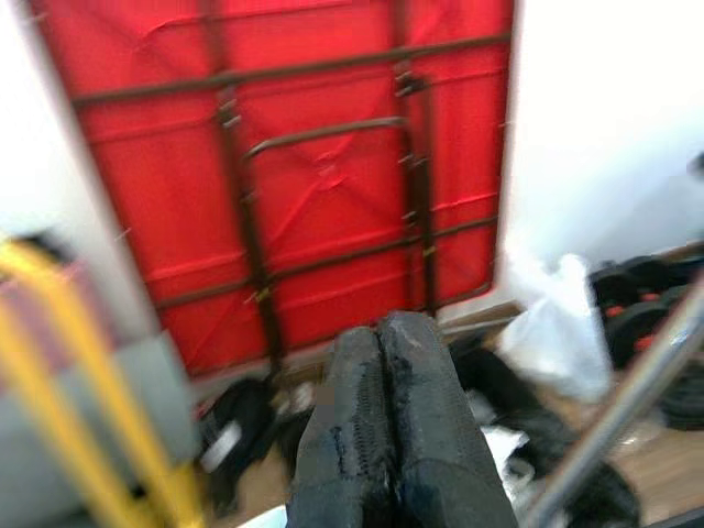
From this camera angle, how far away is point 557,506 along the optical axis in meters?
0.296

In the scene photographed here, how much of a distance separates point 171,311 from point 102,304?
5.86 inches

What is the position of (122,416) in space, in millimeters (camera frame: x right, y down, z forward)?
(-395, 257, 741)

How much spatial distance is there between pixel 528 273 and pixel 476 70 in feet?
1.796

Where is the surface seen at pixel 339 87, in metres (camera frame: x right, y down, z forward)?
(-0.037, -0.344, 0.870)

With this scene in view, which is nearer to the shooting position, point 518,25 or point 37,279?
point 37,279

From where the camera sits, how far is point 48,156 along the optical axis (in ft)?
2.682

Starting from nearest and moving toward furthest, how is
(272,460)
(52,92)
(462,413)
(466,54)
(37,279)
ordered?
(462,413), (37,279), (52,92), (466,54), (272,460)

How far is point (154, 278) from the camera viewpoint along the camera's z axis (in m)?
0.913

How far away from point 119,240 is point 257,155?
1.018 feet

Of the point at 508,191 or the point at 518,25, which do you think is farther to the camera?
the point at 508,191

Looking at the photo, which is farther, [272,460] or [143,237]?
[272,460]

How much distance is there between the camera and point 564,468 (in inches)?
11.25

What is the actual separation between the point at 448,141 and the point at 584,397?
725 millimetres

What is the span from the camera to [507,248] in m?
1.279

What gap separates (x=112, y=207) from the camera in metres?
0.824

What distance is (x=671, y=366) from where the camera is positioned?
0.762 ft

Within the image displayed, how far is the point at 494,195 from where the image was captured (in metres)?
1.119

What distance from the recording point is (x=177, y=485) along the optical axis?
2.888 ft

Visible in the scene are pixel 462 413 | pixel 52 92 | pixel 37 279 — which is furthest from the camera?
pixel 52 92

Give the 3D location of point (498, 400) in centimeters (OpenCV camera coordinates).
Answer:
(28.6, 28.1, 90.6)

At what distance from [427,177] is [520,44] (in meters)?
0.390

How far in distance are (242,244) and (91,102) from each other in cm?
35.1
